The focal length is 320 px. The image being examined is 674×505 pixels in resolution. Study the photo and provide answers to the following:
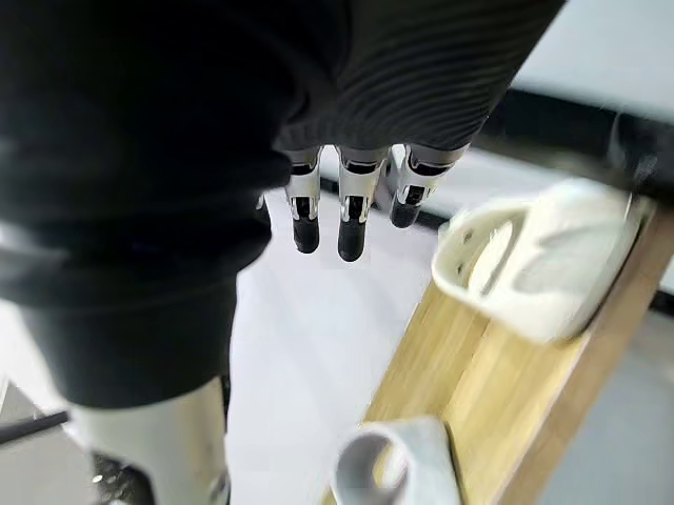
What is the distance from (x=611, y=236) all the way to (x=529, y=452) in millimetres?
116

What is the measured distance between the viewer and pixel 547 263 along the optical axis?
162 millimetres

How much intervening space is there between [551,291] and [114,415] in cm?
18.5

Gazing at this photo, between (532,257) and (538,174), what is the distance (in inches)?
11.02

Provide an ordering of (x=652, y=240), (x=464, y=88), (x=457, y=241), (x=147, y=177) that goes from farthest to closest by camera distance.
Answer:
(x=457, y=241) → (x=652, y=240) → (x=464, y=88) → (x=147, y=177)

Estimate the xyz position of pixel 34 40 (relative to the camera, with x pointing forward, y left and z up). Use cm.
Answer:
(2.9, 2.8, 2.2)

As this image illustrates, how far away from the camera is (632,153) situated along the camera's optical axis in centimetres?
16.4

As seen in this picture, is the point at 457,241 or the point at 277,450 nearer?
the point at 457,241

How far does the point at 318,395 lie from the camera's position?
455 millimetres

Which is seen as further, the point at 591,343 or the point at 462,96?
the point at 591,343

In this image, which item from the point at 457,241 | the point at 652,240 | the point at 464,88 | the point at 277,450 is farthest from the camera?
the point at 277,450

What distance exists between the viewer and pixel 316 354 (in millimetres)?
459

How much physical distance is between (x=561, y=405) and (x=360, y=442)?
185 mm

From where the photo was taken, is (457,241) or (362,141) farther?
(457,241)

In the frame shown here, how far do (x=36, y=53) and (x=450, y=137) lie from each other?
0.264 ft

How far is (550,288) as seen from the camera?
0.527 ft

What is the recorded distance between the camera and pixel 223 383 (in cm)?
6.0

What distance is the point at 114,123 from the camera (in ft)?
0.117

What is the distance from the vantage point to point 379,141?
0.264 feet

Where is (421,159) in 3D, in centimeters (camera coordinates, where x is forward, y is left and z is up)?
(11.2, -3.3, 3.8)

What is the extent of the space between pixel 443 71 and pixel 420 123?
0.054 ft

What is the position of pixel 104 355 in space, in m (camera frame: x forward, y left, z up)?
(0.045, 0.031, -0.013)

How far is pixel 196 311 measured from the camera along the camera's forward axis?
5.0cm
